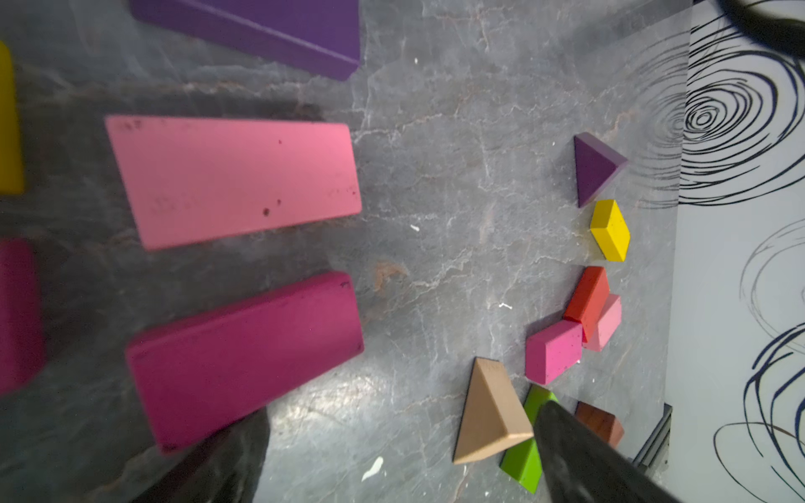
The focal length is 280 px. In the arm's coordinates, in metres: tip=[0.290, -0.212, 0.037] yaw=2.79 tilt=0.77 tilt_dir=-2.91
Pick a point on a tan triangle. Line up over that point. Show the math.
Tan triangle: at (488, 413)
Where the gripper would land: (354, 378)
Gap right in the image ≈ 0.072 m
Gap up in the image ≈ -0.034 m
Image right, in the arm's axes = (cos(yaw), sin(yaw)) = (cos(2.79), sin(2.79)) = (-0.939, 0.344)
Image up, in the arm's axes = (-sin(yaw), cos(yaw)) = (-0.344, -0.939)
Move = gap right × image right + gap up × image up = 0.072 × (-0.939, 0.344) + (-0.034) × (-0.344, -0.939) = (-0.056, 0.057) m
Target = tip + move = (0.290, -0.212) + (-0.056, 0.057) = (0.234, -0.155) m
Distance to move = √((-0.056)² + 0.057²) = 0.080 m
Lined up before the move (within 0.02 m)? 0.080 ≥ 0.02, so no
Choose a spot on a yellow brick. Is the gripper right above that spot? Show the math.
Yellow brick: at (609, 229)
Where the gripper would land: (354, 378)
Gap right in the image ≈ 0.253 m
Gap up in the image ≈ 0.059 m
Image right, in the arm's axes = (cos(yaw), sin(yaw)) = (cos(2.79), sin(2.79)) = (-0.939, 0.344)
Image up, in the arm's axes = (-sin(yaw), cos(yaw)) = (-0.344, -0.939)
Move = gap right × image right + gap up × image up = 0.253 × (-0.939, 0.344) + 0.059 × (-0.344, -0.939) = (-0.258, 0.032) m
Target = tip + move = (0.290, -0.212) + (-0.258, 0.032) = (0.032, -0.180) m
Distance to move = √((-0.258)² + 0.032²) = 0.260 m
Lined up (within 0.02 m)? 0.260 ≥ 0.02, so no
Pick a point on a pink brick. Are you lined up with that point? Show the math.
Pink brick: at (236, 180)
Where the gripper would land: (354, 378)
Gap right in the image ≈ -0.043 m
Gap up in the image ≈ 0.071 m
Image right, in the arm's axes = (cos(yaw), sin(yaw)) = (cos(2.79), sin(2.79)) = (-0.939, 0.344)
Image up, in the arm's axes = (-sin(yaw), cos(yaw)) = (-0.344, -0.939)
Move = gap right × image right + gap up × image up = -0.043 × (-0.939, 0.344) + 0.071 × (-0.344, -0.939) = (0.016, -0.081) m
Target = tip + move = (0.290, -0.212) + (0.016, -0.081) = (0.306, -0.293) m
Distance to move = √(0.016² + (-0.081)²) = 0.083 m
Lined up (within 0.02 m)? 0.083 ≥ 0.02, so no
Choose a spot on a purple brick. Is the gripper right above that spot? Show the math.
Purple brick: at (271, 31)
Where the gripper would land: (354, 378)
Gap right in the image ≈ -0.033 m
Gap up in the image ≈ 0.110 m
Image right, in the arm's axes = (cos(yaw), sin(yaw)) = (cos(2.79), sin(2.79)) = (-0.939, 0.344)
Image up, in the arm's axes = (-sin(yaw), cos(yaw)) = (-0.344, -0.939)
Move = gap right × image right + gap up × image up = -0.033 × (-0.939, 0.344) + 0.110 × (-0.344, -0.939) = (-0.007, -0.115) m
Target = tip + move = (0.290, -0.212) + (-0.007, -0.115) = (0.283, -0.327) m
Distance to move = √((-0.007)² + (-0.115)²) = 0.115 m
Lined up (within 0.02 m)? 0.115 ≥ 0.02, so no
